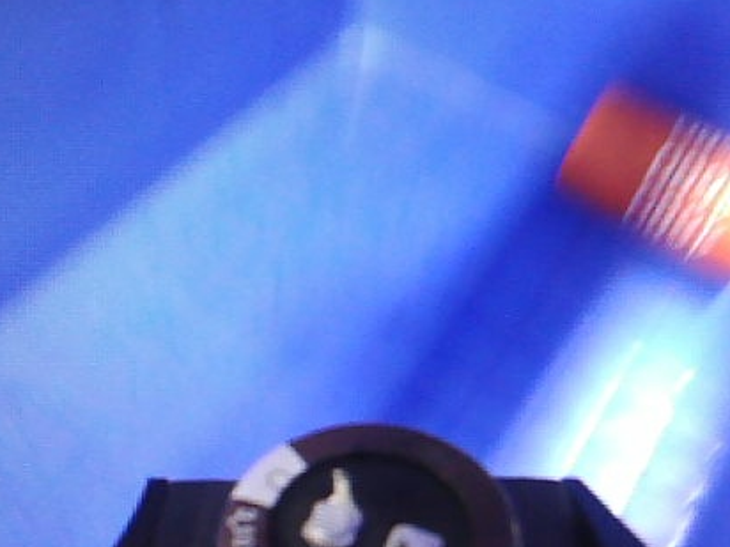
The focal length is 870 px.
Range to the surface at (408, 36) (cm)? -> 39.5 centimetres.
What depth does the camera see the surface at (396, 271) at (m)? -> 0.332 metres.
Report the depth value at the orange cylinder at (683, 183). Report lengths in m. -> 0.342 metres.
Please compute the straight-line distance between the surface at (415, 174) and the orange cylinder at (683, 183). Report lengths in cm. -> 10.4 centimetres.
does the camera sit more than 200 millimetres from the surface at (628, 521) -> Yep.
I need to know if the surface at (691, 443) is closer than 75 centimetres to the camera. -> Yep.
